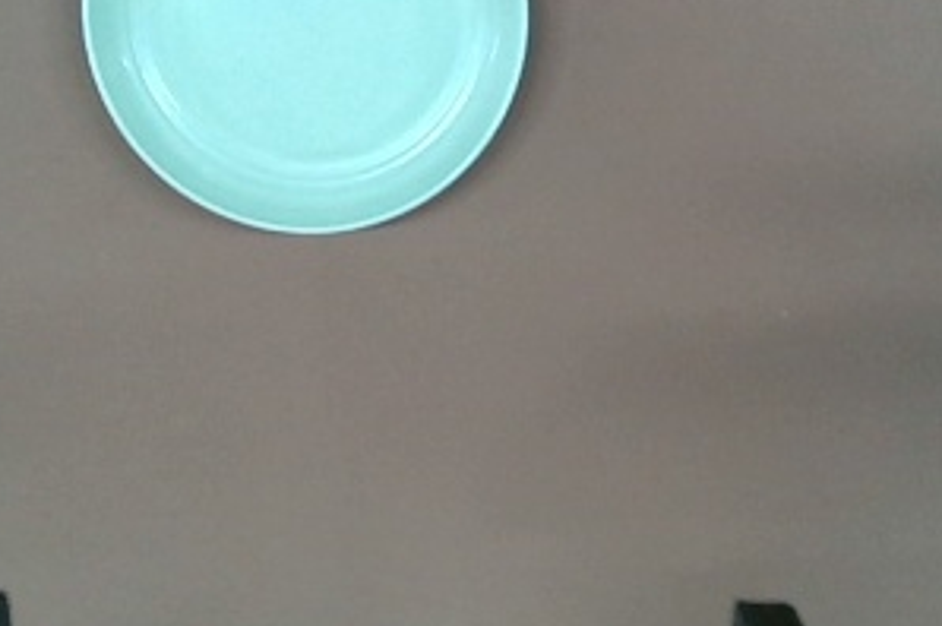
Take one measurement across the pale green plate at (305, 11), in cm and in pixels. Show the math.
True size ≈ 20.1 cm
Edges: (80, 12), (532, 12)
Apparent size = 532 − 80 = 452 px
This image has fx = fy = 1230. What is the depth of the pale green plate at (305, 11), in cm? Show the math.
Depth = focal length × true size ÷ apparent size = 1230 × 20.1 ÷ 452 = 54.7 cm
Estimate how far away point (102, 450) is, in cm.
62.3
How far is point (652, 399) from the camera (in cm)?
61.9
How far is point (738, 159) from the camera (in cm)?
59.1
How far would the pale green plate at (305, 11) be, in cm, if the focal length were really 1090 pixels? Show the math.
Depth = focal length × true size ÷ apparent size = 1090 × 20.1 ÷ 452 = 48.5 cm
